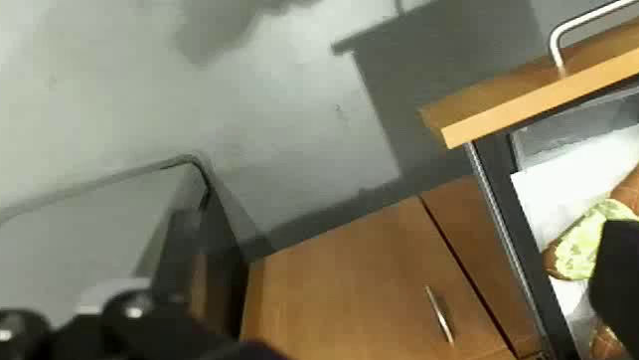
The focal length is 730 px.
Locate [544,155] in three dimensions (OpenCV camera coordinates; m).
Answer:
(0.207, -0.023, 0.691)

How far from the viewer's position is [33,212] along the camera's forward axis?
150.1 centimetres

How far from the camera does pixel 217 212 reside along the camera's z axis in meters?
1.417

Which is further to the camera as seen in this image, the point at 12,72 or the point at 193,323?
the point at 12,72

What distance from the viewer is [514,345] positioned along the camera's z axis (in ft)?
2.643

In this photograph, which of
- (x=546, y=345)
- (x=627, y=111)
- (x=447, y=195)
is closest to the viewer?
(x=627, y=111)

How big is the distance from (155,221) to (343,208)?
0.530 metres

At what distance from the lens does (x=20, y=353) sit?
9.9 centimetres

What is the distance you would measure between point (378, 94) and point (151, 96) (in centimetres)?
45.4

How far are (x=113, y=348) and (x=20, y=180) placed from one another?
1.507 metres

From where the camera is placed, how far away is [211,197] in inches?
56.06

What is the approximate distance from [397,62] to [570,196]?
0.786 meters

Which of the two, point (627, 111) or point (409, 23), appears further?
point (409, 23)

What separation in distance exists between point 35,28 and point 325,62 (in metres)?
0.583

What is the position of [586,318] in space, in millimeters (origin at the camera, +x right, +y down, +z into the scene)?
(254, 132, 716)

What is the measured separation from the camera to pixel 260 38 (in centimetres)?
142.4

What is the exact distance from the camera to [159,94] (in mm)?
1450

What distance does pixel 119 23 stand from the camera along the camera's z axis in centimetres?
141.6

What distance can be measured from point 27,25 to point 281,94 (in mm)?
527

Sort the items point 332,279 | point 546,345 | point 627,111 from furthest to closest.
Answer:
point 332,279 → point 546,345 → point 627,111

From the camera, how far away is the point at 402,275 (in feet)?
3.555

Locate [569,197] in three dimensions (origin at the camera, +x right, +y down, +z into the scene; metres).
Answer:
(0.232, 0.016, 0.695)
